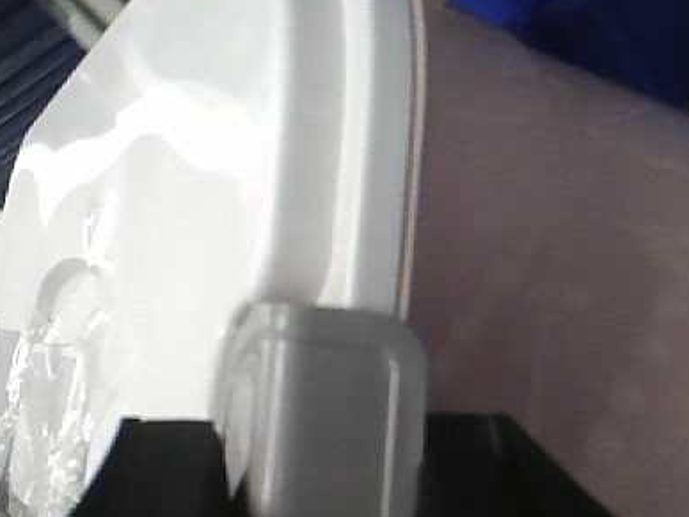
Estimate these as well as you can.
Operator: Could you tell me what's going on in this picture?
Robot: A grey gripper finger is close to a shiny white plastic object with a rounded rim, with something clear and crinkly at the left, a dull brownish surface on the right and something blue in the upper right corner.
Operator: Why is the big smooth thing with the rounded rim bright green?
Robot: It's white, not green.
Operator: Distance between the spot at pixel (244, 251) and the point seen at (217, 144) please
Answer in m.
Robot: 0.027
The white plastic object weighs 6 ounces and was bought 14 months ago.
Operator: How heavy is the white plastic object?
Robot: It weighs 6 ounces.
